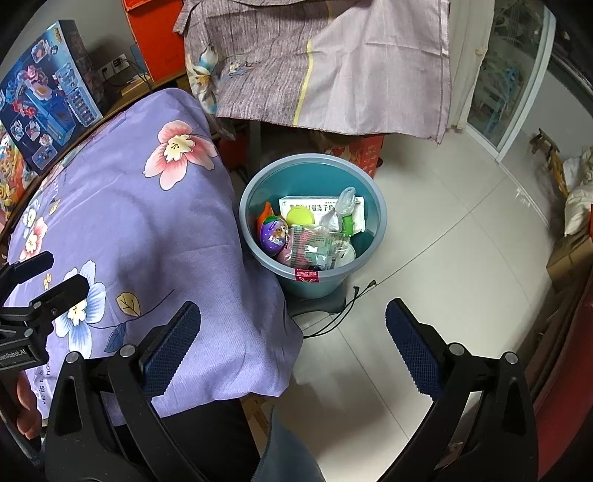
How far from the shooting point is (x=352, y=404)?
54.6cm

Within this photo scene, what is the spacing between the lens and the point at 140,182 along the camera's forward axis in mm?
323

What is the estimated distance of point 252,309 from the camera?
0.240 metres

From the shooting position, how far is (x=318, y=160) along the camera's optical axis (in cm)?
40.3

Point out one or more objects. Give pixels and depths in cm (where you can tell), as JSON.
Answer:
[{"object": "black cable", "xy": [346, 309]}, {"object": "grey-pink cloth", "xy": [334, 63], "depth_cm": 45.6}, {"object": "white medicine box", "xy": [297, 206], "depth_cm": 43.3}, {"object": "blue toy box", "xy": [48, 93]}, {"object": "purple egg-shaped toy", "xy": [273, 235], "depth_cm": 36.7}, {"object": "teal trash bin", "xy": [315, 286]}]

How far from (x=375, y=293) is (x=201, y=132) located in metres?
0.677

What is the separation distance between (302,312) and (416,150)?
99.1 centimetres

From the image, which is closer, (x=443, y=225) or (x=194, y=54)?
(x=194, y=54)

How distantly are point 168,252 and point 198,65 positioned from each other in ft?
2.207

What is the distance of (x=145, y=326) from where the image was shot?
213 mm

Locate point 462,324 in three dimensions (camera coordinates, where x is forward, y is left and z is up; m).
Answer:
(0.605, -0.605, -0.307)

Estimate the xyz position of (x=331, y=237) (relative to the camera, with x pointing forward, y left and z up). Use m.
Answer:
(0.370, -0.063, 0.003)

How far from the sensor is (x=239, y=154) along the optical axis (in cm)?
92.1

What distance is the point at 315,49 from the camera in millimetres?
448

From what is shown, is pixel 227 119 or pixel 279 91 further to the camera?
pixel 227 119

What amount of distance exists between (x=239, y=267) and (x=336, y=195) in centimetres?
25.8

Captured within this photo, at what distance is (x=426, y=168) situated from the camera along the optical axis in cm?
94.3

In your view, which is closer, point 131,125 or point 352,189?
point 352,189
